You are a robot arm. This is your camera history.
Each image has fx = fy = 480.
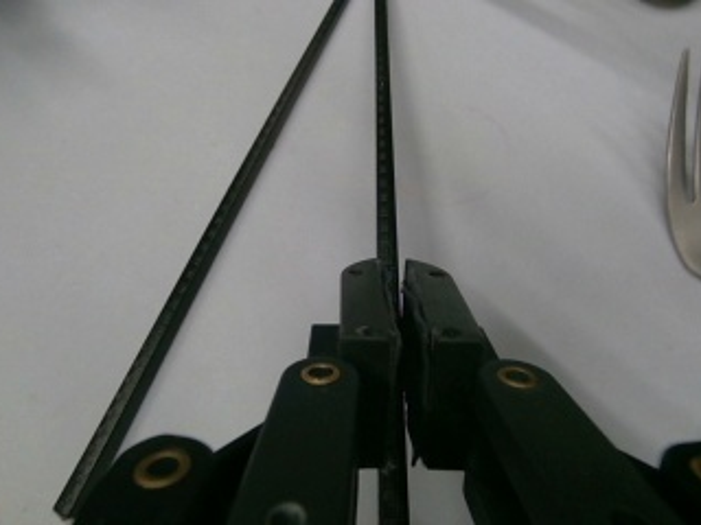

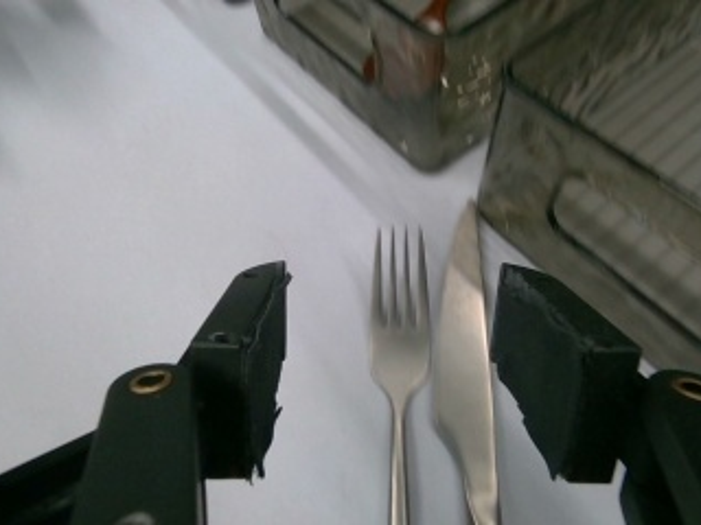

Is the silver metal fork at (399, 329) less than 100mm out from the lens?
no

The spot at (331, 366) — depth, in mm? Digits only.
188

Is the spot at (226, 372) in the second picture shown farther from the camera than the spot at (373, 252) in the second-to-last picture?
no

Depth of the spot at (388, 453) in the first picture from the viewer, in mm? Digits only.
76

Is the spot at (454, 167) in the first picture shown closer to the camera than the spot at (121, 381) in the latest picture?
no

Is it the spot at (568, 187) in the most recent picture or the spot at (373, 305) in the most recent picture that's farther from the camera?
spot at (373, 305) in the most recent picture

